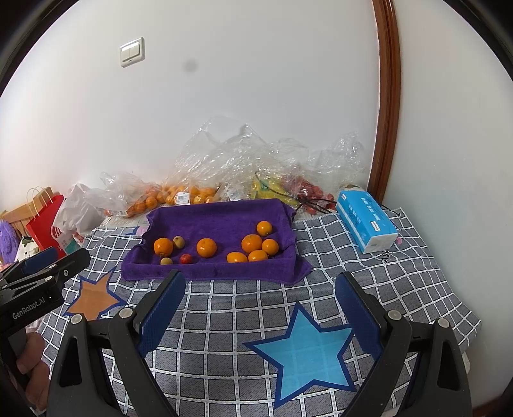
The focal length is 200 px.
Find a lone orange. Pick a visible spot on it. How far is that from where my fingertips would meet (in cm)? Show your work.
Where the fingertips would meet: pixel (261, 272), depth ≈ 12.9 cm
Lone orange: pixel (206, 248), depth ≈ 38.2 cm
Forward = object depth − fingertip depth = 38.2 − 12.9 = 25.3 cm
Right of the fingertips ≈ -10.7 cm
Down from the fingertips ≈ 2.3 cm
Straight-line distance = √(forward² + right² + down²) = √(25.3² + (-10.7)² + 2.3²) = 27.6 cm
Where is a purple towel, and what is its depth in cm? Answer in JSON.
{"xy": [221, 215], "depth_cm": 50.1}
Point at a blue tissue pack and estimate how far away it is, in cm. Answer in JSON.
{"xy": [367, 224], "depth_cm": 36.3}
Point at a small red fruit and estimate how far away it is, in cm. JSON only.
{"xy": [186, 258], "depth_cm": 36.6}
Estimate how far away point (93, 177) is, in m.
0.562
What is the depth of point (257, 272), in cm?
34.3
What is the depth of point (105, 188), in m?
0.408
